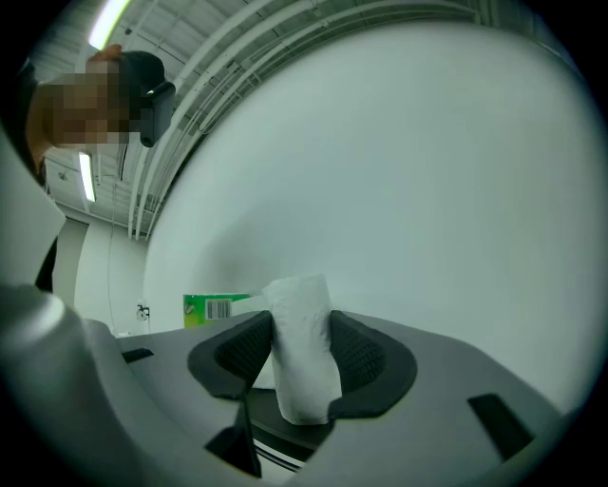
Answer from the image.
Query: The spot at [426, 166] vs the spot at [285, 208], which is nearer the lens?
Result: spot at [426, 166]
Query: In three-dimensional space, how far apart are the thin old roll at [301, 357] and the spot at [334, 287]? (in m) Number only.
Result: 0.079
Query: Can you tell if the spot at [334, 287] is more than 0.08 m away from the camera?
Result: Yep
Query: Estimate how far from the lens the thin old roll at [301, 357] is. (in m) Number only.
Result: 0.091
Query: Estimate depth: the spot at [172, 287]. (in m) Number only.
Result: 0.476
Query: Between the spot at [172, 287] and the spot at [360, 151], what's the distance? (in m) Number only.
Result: 0.781
